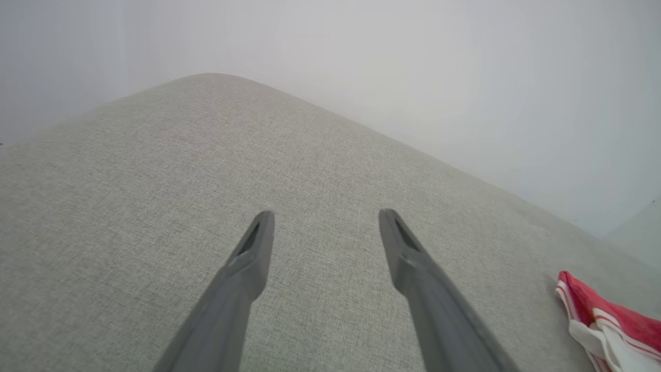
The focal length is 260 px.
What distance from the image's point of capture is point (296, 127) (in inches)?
14.16

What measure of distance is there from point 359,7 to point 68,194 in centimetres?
54.8

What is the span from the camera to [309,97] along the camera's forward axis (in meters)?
0.623

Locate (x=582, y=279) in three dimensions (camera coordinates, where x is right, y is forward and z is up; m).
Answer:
(0.304, 0.298, -0.113)

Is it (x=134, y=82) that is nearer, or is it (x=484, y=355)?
(x=484, y=355)

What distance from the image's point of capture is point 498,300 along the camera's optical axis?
231mm

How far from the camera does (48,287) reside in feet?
0.450

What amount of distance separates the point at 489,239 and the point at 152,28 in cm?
80.5

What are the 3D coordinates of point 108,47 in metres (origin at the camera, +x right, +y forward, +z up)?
(-0.563, 0.651, 0.353)

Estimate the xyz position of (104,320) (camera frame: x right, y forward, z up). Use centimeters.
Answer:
(-12.4, 13.6, -7.4)

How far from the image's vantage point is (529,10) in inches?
18.65

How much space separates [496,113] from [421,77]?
0.187 m

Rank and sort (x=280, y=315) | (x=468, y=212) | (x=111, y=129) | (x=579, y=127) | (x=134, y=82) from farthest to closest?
(x=134, y=82) → (x=579, y=127) → (x=468, y=212) → (x=111, y=129) → (x=280, y=315)

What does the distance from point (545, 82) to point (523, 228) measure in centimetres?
37.2

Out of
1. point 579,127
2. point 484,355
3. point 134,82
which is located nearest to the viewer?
point 484,355

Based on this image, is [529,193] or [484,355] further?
[529,193]

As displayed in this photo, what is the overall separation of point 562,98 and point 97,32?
107.4cm

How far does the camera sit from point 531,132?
1.912ft

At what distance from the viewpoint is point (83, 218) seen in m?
0.172

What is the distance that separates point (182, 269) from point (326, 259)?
101 millimetres

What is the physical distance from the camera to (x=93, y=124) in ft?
0.834

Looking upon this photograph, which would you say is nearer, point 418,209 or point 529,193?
point 418,209

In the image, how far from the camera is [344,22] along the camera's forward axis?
0.535 metres
